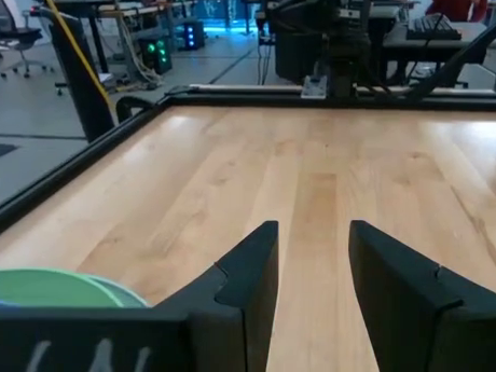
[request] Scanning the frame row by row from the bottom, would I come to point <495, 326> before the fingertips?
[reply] yes
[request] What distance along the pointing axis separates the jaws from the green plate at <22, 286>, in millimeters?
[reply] about 110 mm
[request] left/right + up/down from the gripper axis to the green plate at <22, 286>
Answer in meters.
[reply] 0.197 m to the left, 0.100 m down
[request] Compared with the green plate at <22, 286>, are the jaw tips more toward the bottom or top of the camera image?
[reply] top
